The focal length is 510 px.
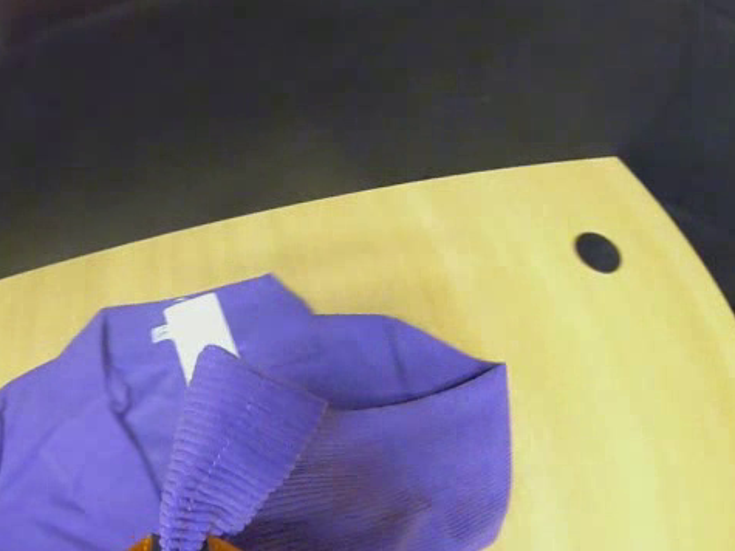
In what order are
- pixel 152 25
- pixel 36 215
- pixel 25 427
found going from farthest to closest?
pixel 36 215
pixel 25 427
pixel 152 25

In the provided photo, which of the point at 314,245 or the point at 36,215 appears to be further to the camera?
the point at 314,245

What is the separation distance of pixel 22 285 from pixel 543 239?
0.589m

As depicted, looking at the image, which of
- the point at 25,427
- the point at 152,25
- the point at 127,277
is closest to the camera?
the point at 152,25

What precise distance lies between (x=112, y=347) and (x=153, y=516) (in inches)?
7.49

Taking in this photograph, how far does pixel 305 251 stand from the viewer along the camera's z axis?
0.493 m

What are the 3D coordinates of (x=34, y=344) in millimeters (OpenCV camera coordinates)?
(-337, 76, 422)

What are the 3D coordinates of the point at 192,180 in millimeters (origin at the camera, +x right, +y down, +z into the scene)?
(-155, -103, 436)

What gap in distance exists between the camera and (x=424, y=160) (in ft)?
1.660

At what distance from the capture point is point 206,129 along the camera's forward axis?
0.374m

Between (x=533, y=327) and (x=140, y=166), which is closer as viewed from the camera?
(x=140, y=166)

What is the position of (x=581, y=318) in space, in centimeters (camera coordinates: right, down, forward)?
(20.7, 3.5, 44.0)

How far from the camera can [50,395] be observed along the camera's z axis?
36.5 centimetres

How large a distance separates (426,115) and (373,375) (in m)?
0.260

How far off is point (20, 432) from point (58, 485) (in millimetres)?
82

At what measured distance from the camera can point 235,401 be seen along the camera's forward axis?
0.534 ft

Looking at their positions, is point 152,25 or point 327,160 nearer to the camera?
point 152,25

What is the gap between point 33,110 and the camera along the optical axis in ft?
0.928

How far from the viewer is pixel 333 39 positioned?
12.83 inches

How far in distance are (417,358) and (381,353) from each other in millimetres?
30

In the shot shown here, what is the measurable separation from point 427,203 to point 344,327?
0.662 ft

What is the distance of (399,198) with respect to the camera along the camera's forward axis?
21.35 inches

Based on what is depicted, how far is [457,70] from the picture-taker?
15.23 inches
